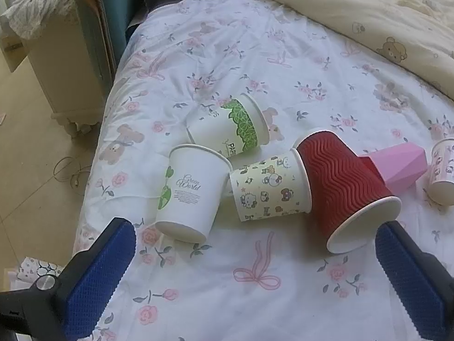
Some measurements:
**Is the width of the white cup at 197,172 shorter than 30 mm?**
No.

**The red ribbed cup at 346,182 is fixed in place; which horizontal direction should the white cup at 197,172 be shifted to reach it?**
Right.

